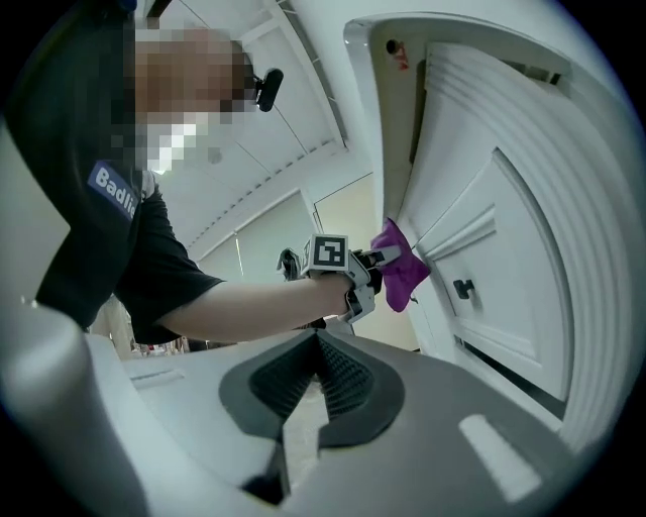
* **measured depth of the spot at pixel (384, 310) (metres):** 1.1
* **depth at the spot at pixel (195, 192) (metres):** 2.1
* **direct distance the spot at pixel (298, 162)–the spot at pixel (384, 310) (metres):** 2.6
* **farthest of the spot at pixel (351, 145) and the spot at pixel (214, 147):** spot at pixel (351, 145)
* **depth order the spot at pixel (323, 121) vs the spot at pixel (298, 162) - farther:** spot at pixel (298, 162)
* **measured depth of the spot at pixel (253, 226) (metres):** 2.9
